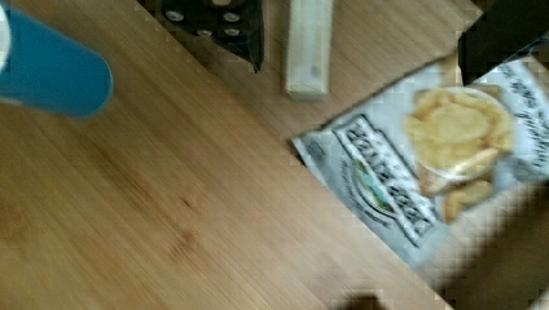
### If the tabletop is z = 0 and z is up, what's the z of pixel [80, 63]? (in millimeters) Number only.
31

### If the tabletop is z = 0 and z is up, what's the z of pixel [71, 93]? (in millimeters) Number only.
32

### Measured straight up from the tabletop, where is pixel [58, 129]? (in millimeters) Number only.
0

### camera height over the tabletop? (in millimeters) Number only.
232

